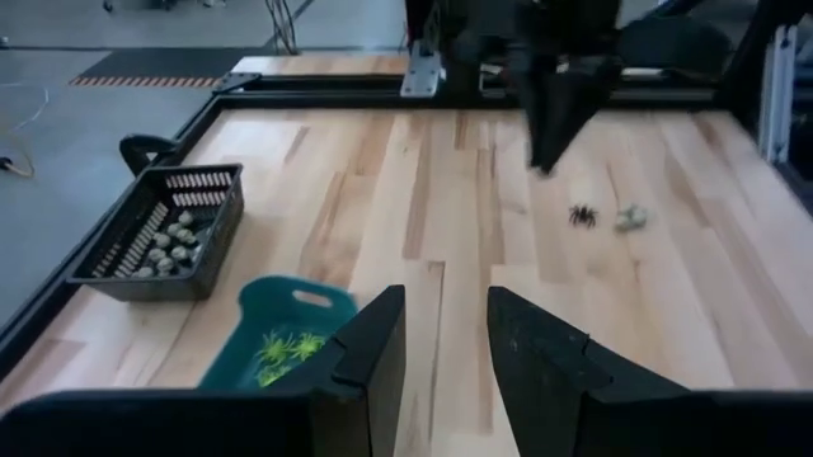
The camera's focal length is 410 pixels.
Input: How far apart are the jaw tips and the slotted black plastic basket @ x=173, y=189? No need to be exact. Write numbers in words.
Output: Forty-five centimetres.
